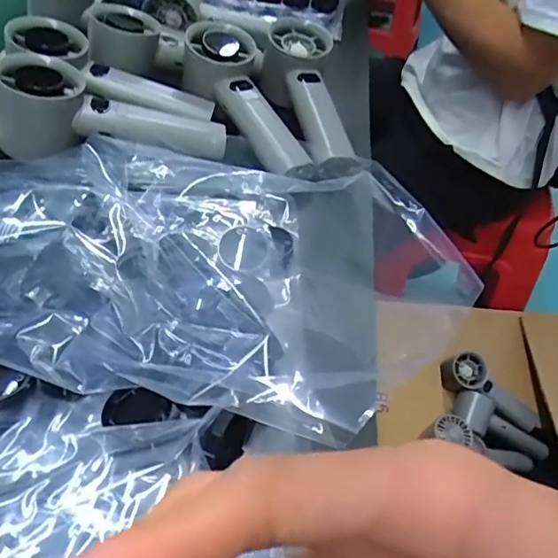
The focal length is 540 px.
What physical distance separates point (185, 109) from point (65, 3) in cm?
16.8

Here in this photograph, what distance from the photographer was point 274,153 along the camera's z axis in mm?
401

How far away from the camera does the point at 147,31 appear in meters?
0.45

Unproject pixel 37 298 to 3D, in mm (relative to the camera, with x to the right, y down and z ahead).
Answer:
(-123, 10, 272)

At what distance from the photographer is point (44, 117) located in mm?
362

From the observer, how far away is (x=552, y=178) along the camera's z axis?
0.81 m

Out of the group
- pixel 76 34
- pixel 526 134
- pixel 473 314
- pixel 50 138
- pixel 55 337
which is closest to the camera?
pixel 55 337

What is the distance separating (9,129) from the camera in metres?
0.37

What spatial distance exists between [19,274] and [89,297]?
0.04 meters

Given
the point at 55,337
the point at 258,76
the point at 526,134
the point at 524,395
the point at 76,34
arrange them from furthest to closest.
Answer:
the point at 524,395 > the point at 526,134 > the point at 258,76 > the point at 76,34 > the point at 55,337

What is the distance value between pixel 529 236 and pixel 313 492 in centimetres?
79.4

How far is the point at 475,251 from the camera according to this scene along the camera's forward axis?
85.2 cm

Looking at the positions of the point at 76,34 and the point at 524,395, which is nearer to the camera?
the point at 76,34

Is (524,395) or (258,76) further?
(524,395)

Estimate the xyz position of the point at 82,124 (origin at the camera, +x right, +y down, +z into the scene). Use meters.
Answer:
(-0.137, -0.108, 0.373)

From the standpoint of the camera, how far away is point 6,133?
372mm

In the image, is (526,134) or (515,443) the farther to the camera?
(515,443)

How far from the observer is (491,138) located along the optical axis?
0.74 metres

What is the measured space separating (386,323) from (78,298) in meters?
0.71

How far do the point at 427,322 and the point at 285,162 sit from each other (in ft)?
1.97

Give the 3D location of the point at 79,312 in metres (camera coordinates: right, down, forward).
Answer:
(-0.099, 0.016, 0.265)

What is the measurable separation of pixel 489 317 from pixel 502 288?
65 mm

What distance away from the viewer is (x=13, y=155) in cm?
38.1
